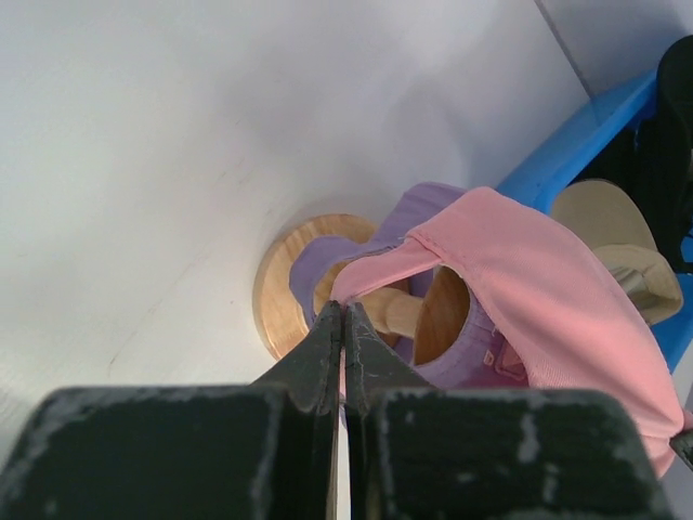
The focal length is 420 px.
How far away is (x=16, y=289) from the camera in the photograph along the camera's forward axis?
0.280 m

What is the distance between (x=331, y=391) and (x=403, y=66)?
1.396ft

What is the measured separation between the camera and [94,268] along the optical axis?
0.992 ft

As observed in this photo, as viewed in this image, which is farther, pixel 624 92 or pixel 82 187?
pixel 624 92

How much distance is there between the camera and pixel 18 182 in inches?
10.96

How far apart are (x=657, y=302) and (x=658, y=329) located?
0.046 metres

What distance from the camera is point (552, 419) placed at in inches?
1.28

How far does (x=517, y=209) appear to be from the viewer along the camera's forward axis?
196 millimetres

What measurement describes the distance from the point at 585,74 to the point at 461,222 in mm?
563

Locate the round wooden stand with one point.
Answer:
[284,296]

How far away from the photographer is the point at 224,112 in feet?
1.131

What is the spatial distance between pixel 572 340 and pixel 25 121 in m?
0.350

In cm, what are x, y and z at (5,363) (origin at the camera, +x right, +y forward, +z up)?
(-23.0, 27.9, -6.9)

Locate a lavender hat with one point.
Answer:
[428,351]

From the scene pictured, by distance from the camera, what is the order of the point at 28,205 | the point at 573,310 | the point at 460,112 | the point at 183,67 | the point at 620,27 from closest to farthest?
the point at 573,310, the point at 28,205, the point at 183,67, the point at 460,112, the point at 620,27

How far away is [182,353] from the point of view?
33.5 cm

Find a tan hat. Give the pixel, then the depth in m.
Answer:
[617,244], 0.467 m

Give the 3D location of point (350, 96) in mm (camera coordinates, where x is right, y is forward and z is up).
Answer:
(1, 403, 157)

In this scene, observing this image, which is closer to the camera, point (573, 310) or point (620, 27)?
point (573, 310)

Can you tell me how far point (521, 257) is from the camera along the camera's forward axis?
7.01 inches
